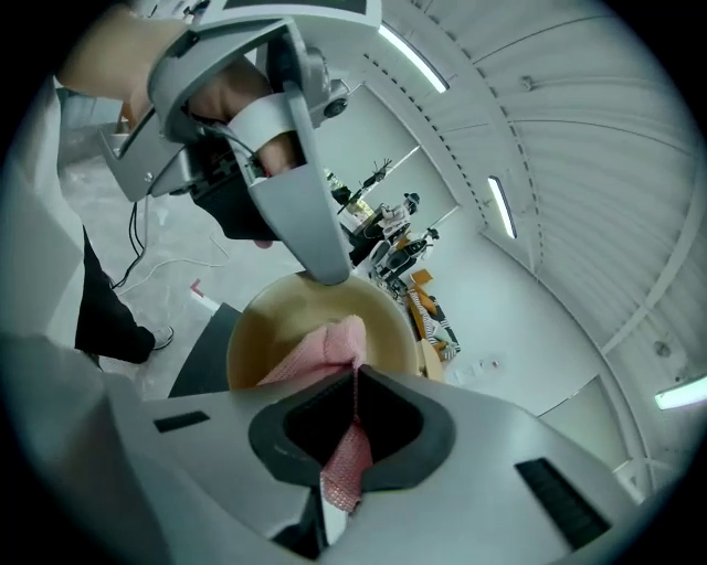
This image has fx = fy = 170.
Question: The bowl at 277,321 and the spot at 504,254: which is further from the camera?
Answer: The spot at 504,254 sits farther back.

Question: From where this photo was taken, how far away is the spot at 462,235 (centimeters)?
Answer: Around 374.9 centimeters.

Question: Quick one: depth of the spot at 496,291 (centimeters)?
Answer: I'd say 277.6 centimeters.

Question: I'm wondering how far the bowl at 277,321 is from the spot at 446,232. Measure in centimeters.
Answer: My estimate is 450.3 centimeters.

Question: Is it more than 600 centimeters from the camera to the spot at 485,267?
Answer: No

